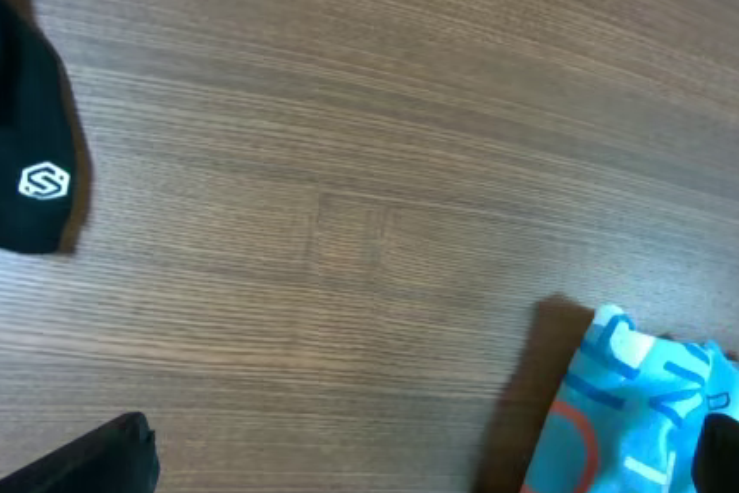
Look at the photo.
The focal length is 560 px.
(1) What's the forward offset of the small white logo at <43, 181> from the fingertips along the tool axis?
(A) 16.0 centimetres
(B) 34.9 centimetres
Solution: (A)
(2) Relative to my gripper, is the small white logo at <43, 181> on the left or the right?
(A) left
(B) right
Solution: (A)
